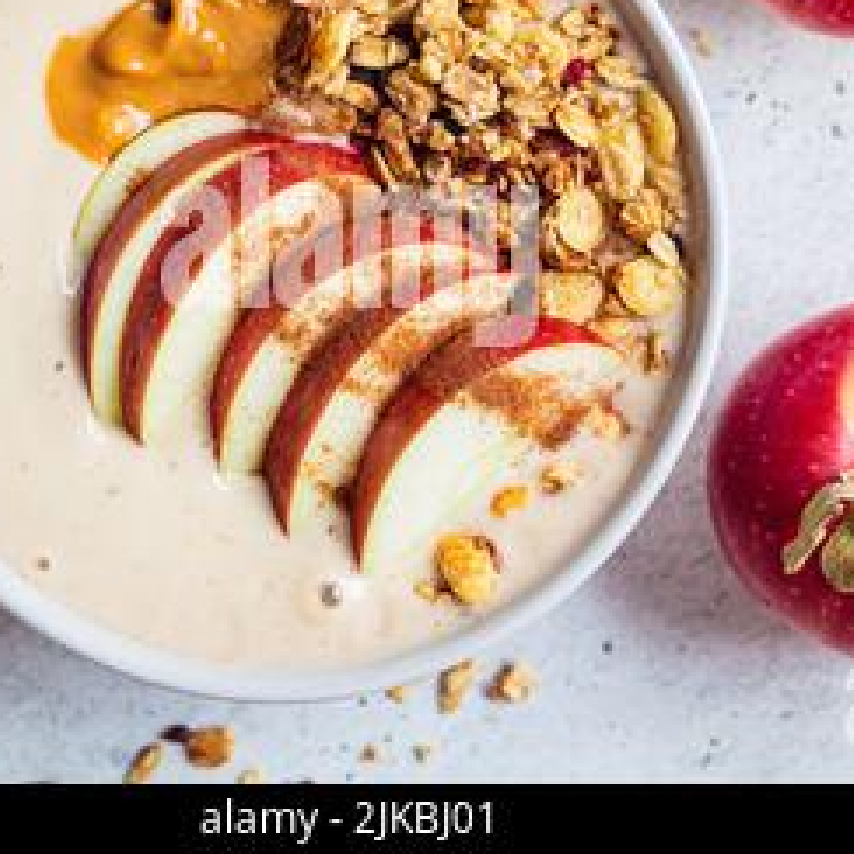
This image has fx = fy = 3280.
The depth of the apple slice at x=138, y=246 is 62 cm.
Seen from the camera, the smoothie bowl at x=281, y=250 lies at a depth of 63 cm.
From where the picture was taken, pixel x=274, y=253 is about 63 cm away.
